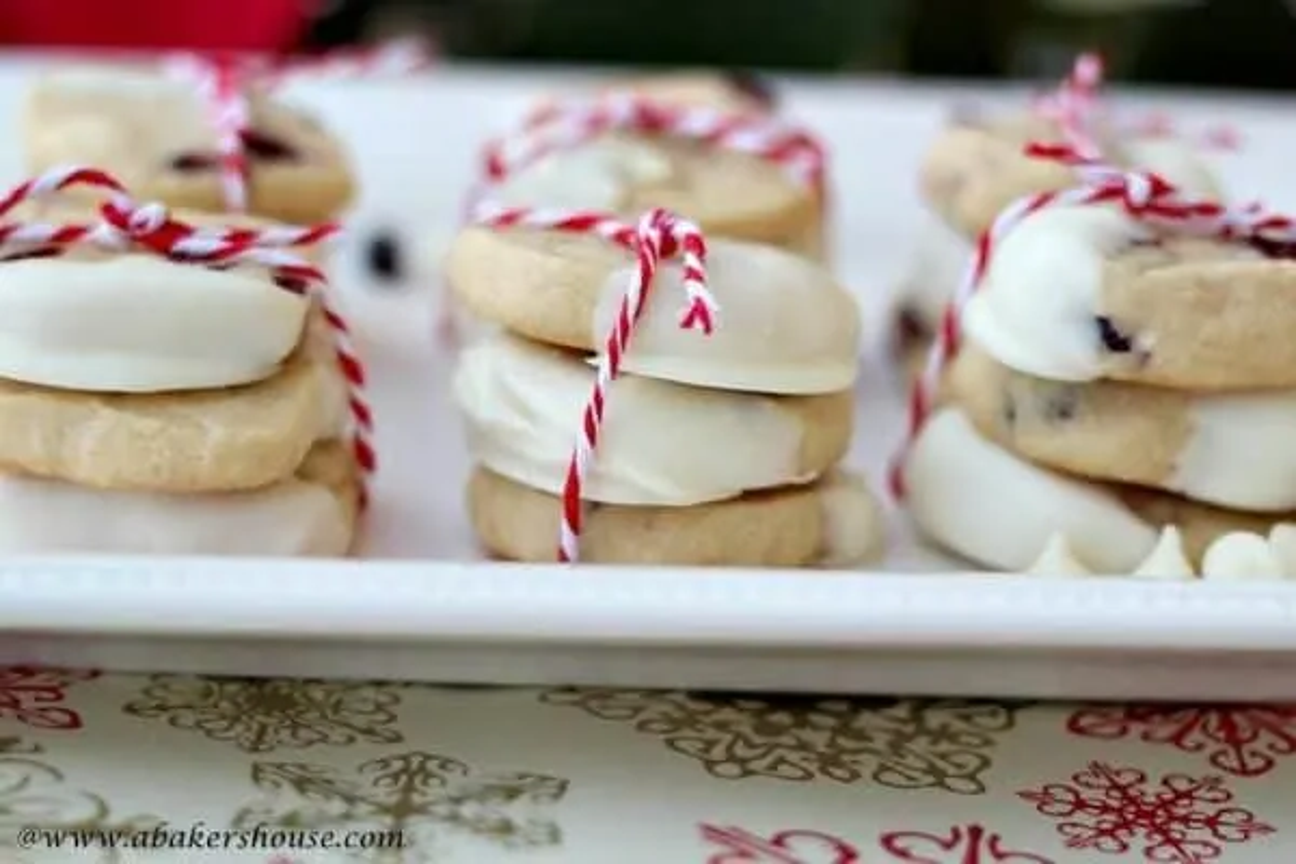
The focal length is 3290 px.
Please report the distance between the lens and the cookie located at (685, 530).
The depth is 42.6 centimetres.

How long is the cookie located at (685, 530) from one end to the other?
Looks like 5.4 centimetres.

